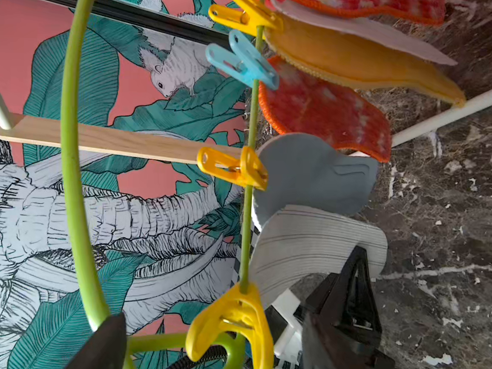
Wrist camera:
**With respect to the lowest yellow peg at (231, 326), is the ribbed white insole at (315, 242) on the right or the left as seen in the photo?**
right

**Look at the ribbed white insole at (315, 242). Is the lowest yellow peg at (231, 326) closer to the camera than that, or farther?**
closer

**The grey-blue insole at (310, 171) won't move. To reach it, does the lowest yellow peg at (231, 326) go up or down in the image?**
up

**Horizontal position check: is the grey-blue insole at (310, 171) right or left of the lowest yellow peg at (231, 326) in the image?**
right

**For the lowest yellow peg at (231, 326) to reach the grey-blue insole at (310, 171), which depth direction relative to the camera is needed: farther or closer?**
farther

**So to get the lowest yellow peg at (231, 326) to the yellowish insole at (359, 56), are we moving it closer to the camera or farther from the camera?**
farther

